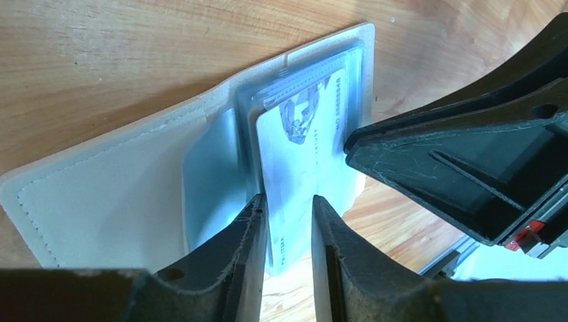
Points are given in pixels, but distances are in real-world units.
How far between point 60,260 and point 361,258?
0.291 feet

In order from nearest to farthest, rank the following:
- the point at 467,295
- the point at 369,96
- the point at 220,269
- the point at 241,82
the point at 467,295
the point at 220,269
the point at 241,82
the point at 369,96

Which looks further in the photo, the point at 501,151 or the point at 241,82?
the point at 501,151

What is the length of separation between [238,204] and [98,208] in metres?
0.053

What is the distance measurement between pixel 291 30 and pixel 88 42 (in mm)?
76

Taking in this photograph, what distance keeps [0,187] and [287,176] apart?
0.307ft

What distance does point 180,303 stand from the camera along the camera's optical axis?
4.3 centimetres

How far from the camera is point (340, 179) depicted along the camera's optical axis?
0.614ft

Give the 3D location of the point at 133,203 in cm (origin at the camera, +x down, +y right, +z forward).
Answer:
(1.4, -4.9, 12.1)

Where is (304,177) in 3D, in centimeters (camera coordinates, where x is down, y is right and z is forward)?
(0.7, 0.9, 16.3)

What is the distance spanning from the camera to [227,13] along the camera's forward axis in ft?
0.399

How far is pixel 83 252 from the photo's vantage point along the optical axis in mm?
115

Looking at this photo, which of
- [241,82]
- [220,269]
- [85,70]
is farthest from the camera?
[241,82]

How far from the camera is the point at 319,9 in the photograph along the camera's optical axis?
0.497ft

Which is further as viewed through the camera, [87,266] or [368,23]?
[368,23]

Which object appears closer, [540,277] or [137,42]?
[137,42]

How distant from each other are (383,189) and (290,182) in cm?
13.9

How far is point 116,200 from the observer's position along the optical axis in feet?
0.383

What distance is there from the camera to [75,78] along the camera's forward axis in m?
0.097

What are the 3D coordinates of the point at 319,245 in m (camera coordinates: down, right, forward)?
(0.025, 0.010, 0.110)

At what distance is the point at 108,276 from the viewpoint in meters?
0.033

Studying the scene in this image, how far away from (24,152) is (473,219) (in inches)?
7.09

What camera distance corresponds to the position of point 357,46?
16.9cm
